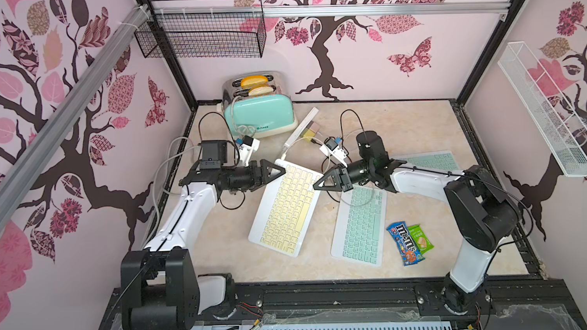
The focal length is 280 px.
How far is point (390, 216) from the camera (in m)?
0.908
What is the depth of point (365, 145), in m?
0.745
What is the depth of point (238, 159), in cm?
73.4
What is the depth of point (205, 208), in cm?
56.3
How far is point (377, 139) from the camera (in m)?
0.734
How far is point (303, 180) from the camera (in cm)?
79.5
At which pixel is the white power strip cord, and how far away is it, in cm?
(169, 160), 105.8 cm
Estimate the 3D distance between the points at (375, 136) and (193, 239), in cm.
47.8
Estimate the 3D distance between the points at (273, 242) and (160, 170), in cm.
51.6
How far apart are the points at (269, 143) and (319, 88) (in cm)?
32.8
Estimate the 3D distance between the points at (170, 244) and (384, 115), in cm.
95.7
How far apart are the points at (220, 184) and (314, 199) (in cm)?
27.5
